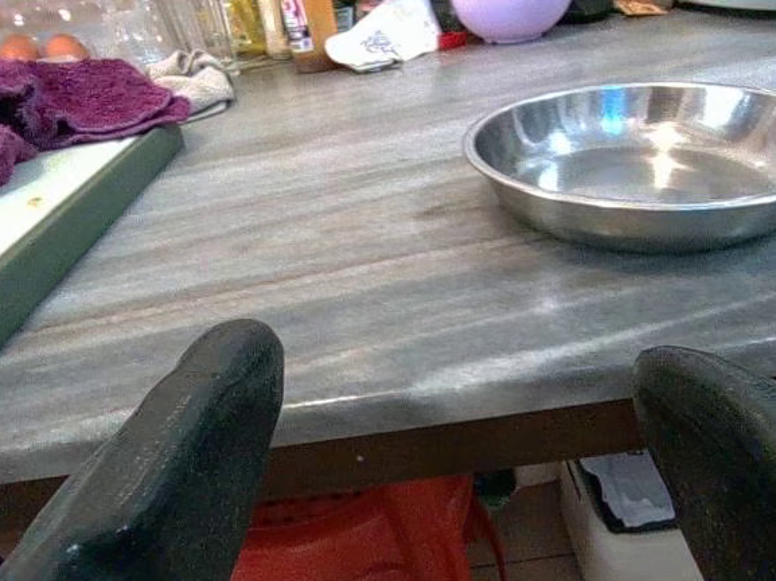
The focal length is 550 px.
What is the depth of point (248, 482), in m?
0.082
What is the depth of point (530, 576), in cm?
85.4
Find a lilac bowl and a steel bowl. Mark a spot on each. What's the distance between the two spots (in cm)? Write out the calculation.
Lilac bowl: pixel (499, 20), depth ≈ 56.1 cm
Steel bowl: pixel (636, 167), depth ≈ 26.1 cm
Difference across the image ≈ 23.8 cm
Depth difference = 56.1 − 26.1 = 30.0 cm
Total distance = √(difference across the image² + depth difference²) = √(23.8² + 30.0²) = 38.3 cm
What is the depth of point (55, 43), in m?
0.588
